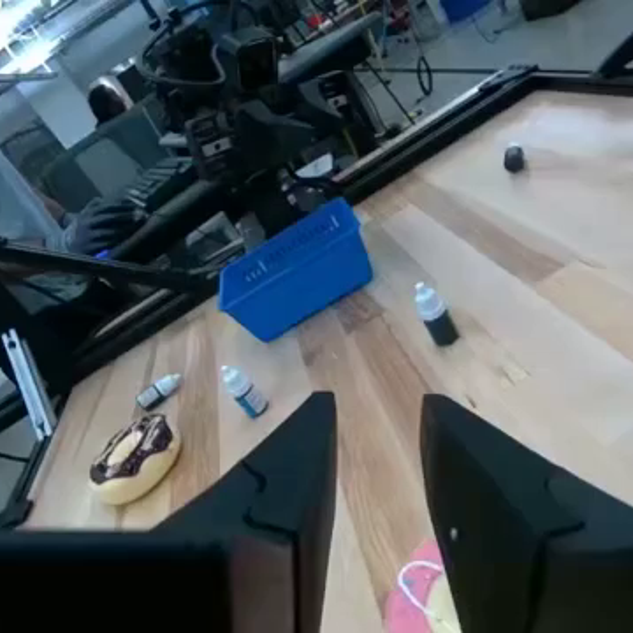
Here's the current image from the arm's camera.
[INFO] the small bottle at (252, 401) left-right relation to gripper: left
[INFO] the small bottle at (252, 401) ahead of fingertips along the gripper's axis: 30.6 cm
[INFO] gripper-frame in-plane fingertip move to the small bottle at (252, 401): left: 7.1 cm and down: 16.6 cm
